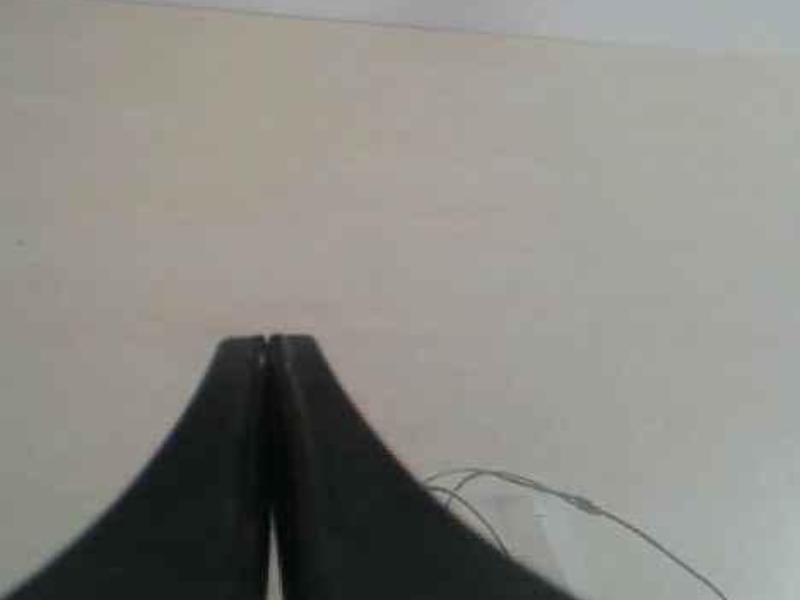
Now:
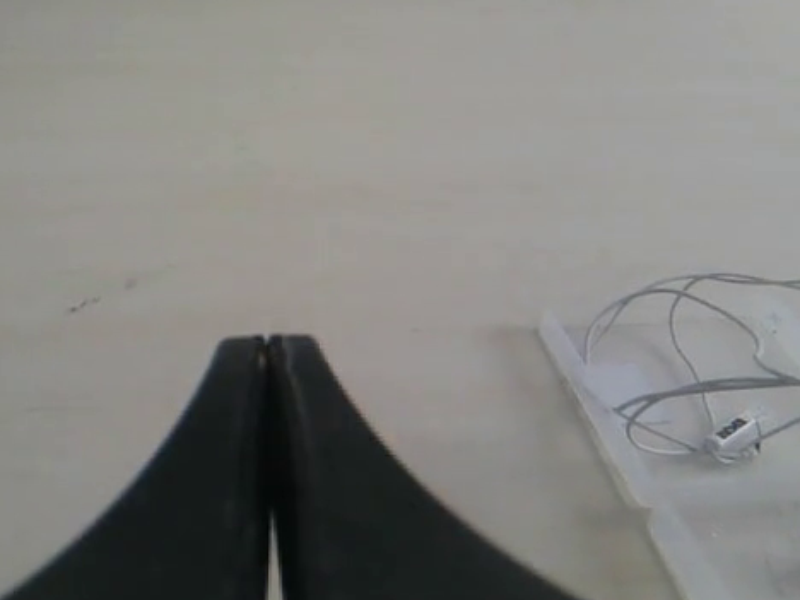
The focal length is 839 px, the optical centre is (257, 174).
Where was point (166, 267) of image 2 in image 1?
out of view
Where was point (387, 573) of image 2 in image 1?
on the gripper
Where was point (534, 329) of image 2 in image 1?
hidden
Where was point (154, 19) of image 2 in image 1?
out of view
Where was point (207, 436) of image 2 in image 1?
on the gripper
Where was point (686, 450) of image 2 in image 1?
out of view
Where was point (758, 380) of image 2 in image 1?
out of view
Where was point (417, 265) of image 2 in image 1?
hidden
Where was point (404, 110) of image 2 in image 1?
[217, 199]
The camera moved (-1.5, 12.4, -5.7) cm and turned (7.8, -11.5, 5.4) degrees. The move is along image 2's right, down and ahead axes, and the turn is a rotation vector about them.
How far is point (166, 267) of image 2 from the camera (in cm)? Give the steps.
Same point in image 1: out of view, so can't triangulate
Depth ≈ 41.3 cm
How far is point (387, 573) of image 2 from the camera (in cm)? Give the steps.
Same point in image 1: it moves with the camera, so can't triangulate
Depth ≈ 6.3 cm
